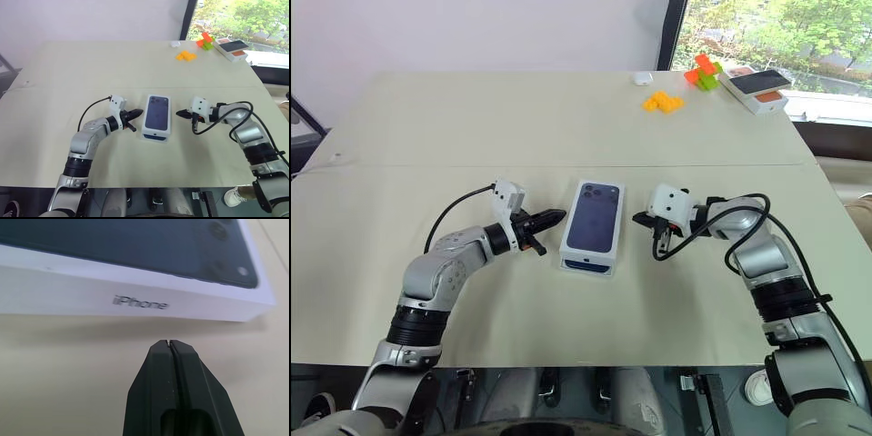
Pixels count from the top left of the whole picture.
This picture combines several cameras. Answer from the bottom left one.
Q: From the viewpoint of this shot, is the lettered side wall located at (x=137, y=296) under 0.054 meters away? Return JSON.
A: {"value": false}
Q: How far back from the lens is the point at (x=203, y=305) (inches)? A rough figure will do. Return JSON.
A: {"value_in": 4}
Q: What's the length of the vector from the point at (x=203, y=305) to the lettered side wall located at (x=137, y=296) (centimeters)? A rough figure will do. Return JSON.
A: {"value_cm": 4}
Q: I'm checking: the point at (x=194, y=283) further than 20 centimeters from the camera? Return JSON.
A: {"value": false}
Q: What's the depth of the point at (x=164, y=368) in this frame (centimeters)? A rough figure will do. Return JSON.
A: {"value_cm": 7}
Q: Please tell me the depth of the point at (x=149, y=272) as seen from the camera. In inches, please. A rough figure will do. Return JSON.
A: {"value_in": 4}
